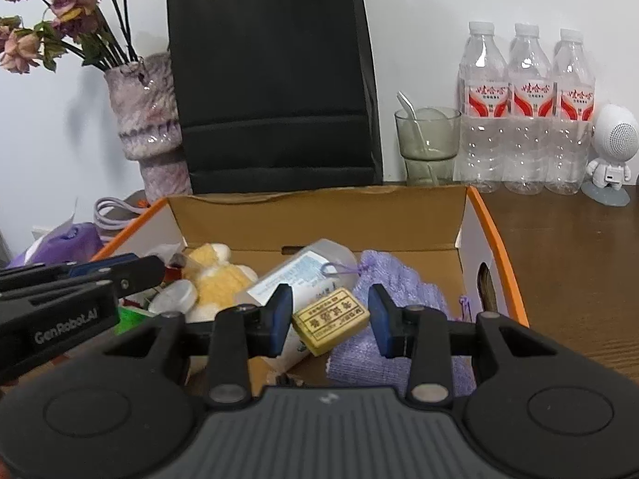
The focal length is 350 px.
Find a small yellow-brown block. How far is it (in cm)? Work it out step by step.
Position in the image: (338, 317)
Edges: (300, 338), (359, 302)
Span in pixels = √((359 - 300)² + (338 - 302)²) = 69 px
Physical span ≈ 2.8 cm
Distance = focal length · physical span / span in pixels = 350 · 2.8 / 69 = 14.2 cm
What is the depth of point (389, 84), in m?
0.442
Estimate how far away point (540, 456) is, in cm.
3.5
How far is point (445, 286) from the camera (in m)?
0.282
